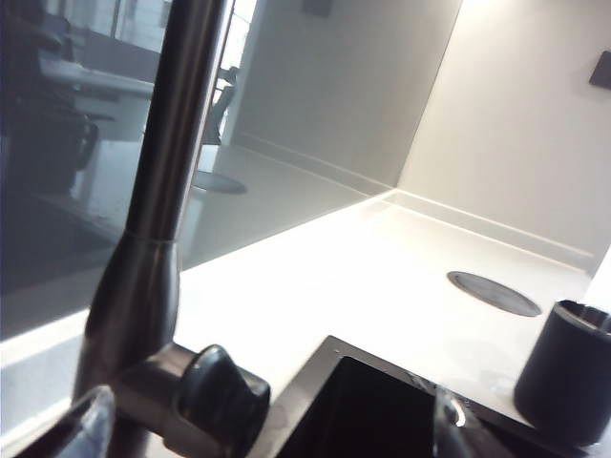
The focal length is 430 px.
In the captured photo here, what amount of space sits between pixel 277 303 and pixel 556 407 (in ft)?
0.974

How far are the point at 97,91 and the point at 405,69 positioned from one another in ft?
2.634

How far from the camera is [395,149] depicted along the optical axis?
1164 mm

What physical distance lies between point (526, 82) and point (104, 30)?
1.265 m

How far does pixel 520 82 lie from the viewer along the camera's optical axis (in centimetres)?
123.8

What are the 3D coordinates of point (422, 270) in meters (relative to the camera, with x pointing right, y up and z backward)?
(0.204, -0.076, -0.812)

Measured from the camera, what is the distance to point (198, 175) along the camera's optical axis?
381mm

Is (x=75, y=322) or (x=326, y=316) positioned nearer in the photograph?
(x=75, y=322)

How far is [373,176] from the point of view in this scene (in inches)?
40.75

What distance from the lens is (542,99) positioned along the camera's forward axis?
1224 mm

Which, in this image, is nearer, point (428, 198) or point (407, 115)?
point (407, 115)

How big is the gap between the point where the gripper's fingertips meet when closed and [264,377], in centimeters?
28.6

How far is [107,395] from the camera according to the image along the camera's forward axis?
0.091 metres

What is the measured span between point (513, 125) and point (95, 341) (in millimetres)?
1310

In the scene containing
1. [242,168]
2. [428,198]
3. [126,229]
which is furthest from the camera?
[428,198]

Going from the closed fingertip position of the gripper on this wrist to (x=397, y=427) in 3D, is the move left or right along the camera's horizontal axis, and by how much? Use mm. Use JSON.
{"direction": "right", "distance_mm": 89}

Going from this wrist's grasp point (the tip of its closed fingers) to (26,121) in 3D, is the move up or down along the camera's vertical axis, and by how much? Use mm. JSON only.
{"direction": "up", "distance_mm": 91}

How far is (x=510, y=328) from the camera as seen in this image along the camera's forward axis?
0.647m

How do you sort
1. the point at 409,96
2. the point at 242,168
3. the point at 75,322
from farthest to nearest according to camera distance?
the point at 409,96
the point at 242,168
the point at 75,322

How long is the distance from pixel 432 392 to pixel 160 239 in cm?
31.6

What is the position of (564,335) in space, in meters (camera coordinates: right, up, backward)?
(0.230, -0.097, -0.399)

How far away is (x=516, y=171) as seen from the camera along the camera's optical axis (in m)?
1.274

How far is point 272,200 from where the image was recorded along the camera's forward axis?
549 millimetres

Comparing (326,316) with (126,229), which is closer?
(126,229)

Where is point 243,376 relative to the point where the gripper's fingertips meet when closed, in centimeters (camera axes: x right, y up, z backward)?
(-2.1, -2.6, -9.5)

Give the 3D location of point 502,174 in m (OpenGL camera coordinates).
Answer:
(0.560, 0.166, -1.289)

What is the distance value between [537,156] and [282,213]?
96.5 cm
